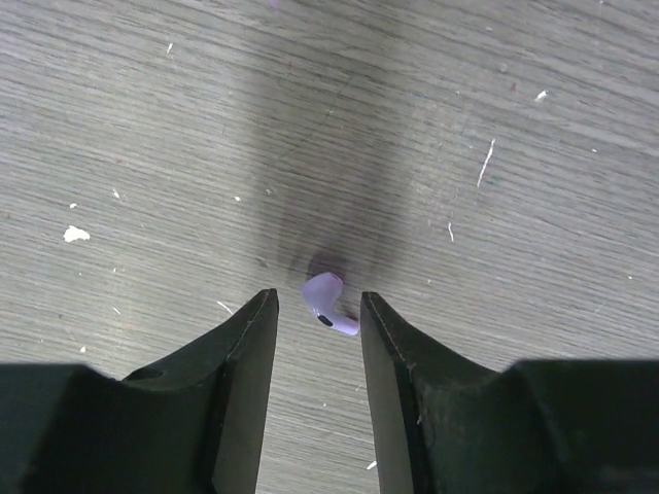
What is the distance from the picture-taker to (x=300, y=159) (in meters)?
0.136

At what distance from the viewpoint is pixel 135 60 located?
122 millimetres

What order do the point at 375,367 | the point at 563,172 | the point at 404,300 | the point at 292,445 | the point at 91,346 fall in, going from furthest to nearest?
the point at 292,445
the point at 91,346
the point at 404,300
the point at 563,172
the point at 375,367

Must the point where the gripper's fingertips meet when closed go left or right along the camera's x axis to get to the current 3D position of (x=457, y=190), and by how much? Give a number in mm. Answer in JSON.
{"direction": "right", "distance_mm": 48}

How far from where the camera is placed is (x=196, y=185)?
142 millimetres

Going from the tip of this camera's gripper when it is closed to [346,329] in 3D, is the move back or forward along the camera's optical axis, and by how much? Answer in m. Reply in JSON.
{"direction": "forward", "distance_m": 0.020}

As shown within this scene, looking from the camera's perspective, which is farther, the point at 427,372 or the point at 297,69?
the point at 297,69

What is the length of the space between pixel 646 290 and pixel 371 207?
0.112 metres

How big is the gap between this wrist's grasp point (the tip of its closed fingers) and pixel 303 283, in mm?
14

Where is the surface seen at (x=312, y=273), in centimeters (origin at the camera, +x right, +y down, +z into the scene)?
(-0.4, 0.8, 15.8)

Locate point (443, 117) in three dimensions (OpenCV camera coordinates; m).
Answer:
(0.037, -0.042, 0.126)

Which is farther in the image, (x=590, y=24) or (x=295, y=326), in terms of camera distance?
(x=295, y=326)

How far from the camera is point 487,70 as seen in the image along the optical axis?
0.389 ft

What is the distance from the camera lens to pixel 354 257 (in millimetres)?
154

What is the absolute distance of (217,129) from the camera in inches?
5.20

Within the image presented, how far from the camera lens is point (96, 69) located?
0.125 metres

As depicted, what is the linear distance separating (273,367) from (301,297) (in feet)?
0.141

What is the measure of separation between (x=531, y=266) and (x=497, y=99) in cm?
6.4

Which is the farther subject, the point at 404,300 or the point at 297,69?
the point at 404,300

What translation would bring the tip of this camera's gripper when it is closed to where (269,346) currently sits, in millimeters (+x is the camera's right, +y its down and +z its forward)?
(-15, 13, -20)

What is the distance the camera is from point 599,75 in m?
0.118

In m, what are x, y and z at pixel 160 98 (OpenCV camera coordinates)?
(-0.052, -0.049, 0.128)

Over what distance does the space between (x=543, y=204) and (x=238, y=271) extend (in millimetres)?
114

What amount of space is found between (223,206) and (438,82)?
0.270 feet

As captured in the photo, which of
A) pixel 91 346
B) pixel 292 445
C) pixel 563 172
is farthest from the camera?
pixel 292 445

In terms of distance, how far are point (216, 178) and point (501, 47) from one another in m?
0.098

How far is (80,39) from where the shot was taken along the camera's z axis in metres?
0.121
